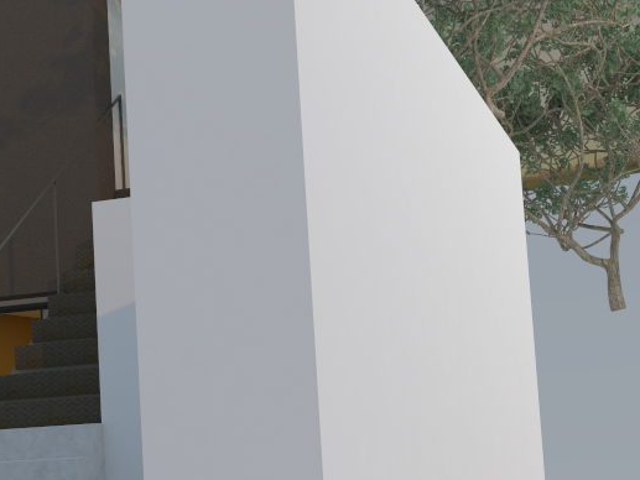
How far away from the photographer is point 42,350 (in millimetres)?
8336

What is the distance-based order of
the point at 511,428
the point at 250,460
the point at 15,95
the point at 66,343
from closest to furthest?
the point at 250,460, the point at 511,428, the point at 66,343, the point at 15,95

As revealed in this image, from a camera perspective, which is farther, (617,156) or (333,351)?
(617,156)

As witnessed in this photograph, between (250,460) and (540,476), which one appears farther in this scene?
(540,476)

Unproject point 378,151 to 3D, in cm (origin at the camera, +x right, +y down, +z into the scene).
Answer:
(18, -28, 348)

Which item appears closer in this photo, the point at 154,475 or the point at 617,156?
the point at 154,475

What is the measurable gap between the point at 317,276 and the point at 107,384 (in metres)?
4.89

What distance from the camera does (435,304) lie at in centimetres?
405

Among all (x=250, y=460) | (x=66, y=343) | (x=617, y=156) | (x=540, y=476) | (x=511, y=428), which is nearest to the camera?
(x=250, y=460)

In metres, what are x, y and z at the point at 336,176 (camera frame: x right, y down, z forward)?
(0.04, -0.17, 3.01)

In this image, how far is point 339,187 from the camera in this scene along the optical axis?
3031mm

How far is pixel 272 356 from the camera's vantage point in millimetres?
2712

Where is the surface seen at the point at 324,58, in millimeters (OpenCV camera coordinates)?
(14, -492, 3026)

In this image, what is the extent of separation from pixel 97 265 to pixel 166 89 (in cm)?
476

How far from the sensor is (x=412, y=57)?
412 cm

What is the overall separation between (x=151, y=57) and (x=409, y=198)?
3.98 feet

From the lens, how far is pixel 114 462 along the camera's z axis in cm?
726

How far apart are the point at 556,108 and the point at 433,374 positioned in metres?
11.2

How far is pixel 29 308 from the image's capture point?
36.0 ft

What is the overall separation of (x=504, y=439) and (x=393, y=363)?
207 centimetres

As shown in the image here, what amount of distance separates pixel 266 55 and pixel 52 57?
7.99 metres

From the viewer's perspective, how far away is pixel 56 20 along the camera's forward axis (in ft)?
34.1

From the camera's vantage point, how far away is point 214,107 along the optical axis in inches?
112
